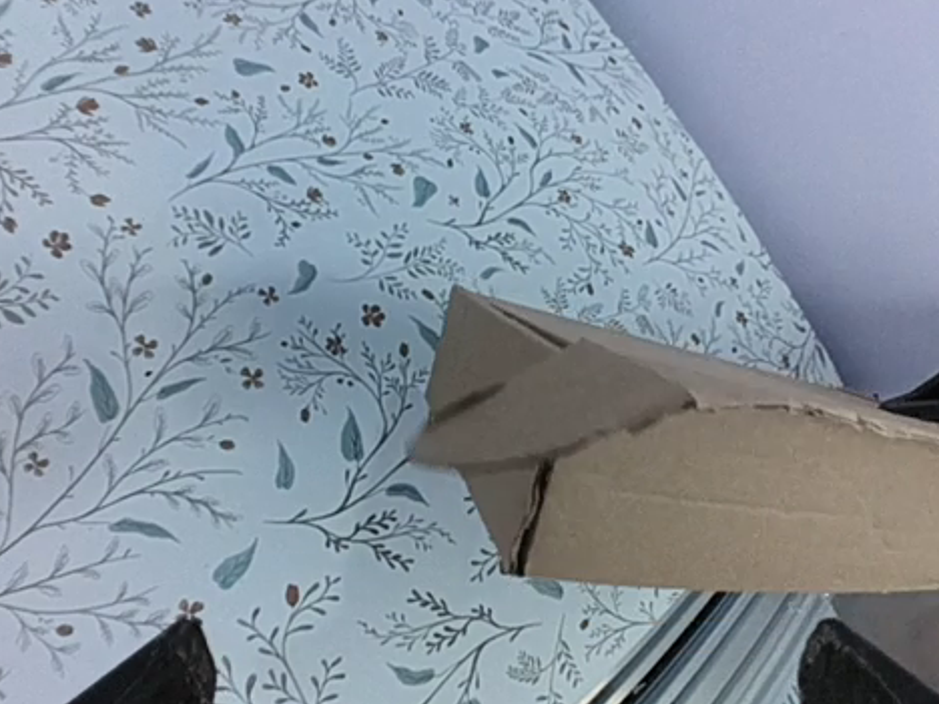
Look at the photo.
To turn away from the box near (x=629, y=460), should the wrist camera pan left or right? left
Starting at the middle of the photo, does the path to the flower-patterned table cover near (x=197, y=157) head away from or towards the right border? away from
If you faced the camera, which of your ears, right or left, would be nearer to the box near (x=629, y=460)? left
